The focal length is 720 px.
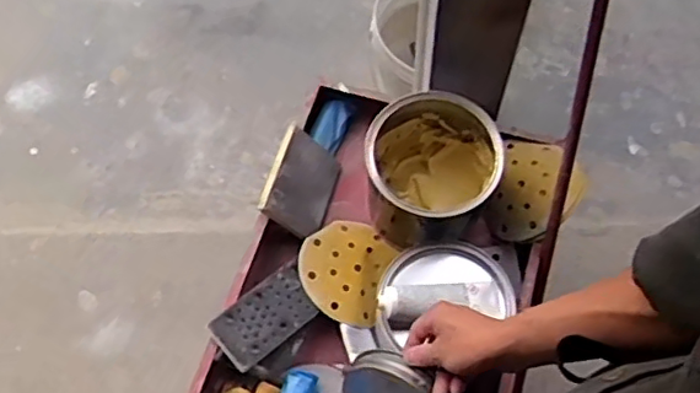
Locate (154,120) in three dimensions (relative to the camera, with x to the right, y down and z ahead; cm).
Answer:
(-46.2, -17.8, 170.0)

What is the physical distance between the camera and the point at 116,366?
59.81 inches

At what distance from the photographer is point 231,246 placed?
63.42 inches

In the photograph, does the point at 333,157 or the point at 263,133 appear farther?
the point at 263,133

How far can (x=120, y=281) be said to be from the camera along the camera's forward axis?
159.9cm

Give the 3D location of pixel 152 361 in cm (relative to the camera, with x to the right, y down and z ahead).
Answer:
(-42.3, 35.5, 154.5)

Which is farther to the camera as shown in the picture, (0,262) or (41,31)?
(41,31)

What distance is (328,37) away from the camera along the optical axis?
1.78 m

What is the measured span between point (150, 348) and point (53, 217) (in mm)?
393

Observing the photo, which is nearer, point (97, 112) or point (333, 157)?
point (333, 157)

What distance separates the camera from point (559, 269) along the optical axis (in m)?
1.51

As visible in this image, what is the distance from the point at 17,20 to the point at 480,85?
134.6cm

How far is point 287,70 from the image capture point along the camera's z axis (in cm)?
177.7

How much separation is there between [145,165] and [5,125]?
0.35 metres

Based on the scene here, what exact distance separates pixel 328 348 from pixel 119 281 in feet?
2.95

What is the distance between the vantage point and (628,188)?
162.8 centimetres

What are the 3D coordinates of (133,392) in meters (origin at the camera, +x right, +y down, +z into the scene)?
(-0.456, 0.412, 1.515)

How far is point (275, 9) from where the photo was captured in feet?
6.02

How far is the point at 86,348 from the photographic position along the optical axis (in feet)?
4.96

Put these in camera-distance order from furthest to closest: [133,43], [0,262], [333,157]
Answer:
[133,43] → [0,262] → [333,157]

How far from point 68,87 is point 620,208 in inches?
54.26

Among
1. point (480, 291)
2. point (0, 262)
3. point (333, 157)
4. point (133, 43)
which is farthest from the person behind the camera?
point (133, 43)

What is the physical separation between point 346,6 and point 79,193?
2.588 feet
